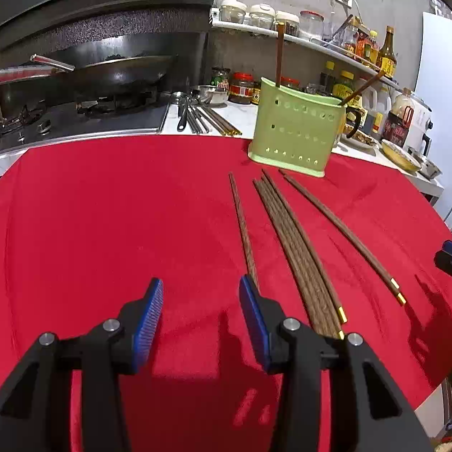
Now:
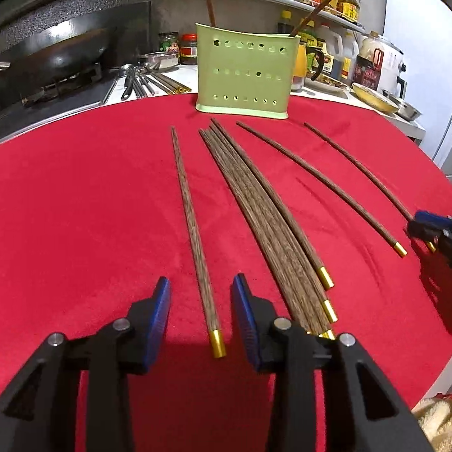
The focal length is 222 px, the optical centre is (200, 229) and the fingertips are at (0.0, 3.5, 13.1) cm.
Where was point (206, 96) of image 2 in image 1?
[260, 147]
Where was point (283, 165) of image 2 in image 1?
[319, 222]
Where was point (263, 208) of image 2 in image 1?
[303, 258]
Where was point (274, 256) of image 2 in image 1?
[308, 296]
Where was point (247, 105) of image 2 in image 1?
[293, 161]
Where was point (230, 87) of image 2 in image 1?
[282, 143]
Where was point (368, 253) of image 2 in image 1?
[375, 302]
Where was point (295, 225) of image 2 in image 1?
[324, 274]
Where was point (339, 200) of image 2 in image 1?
[359, 256]
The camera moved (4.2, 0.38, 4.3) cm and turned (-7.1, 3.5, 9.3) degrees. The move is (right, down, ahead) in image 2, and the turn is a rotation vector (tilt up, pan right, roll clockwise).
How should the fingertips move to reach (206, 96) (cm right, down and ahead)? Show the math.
Match in image 1: (260, 147)
Lens distortion: too large to triangulate
Depth ~ 27.4 cm
Right of the camera ~ 1.0 cm
Down from the camera ~ -18.8 cm
Offset = (right, down, depth) - fingertips = (1.0, -18.8, 27.4) - (0.0, 3.5, 13.1) = (1.0, -22.3, 14.3) cm
If I closed now, would that point be between the fingertips? no
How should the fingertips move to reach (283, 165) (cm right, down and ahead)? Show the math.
Match in image 1: (319, 222)
Lens distortion: too large to triangulate
Depth ~ 21.0 cm
Right of the camera ~ 8.6 cm
Down from the camera ~ -6.6 cm
Offset = (right, down, depth) - fingertips = (8.6, -6.6, 21.0) - (0.0, 3.5, 13.1) = (8.6, -10.1, 7.9) cm
If I closed now, would that point be between the fingertips? no
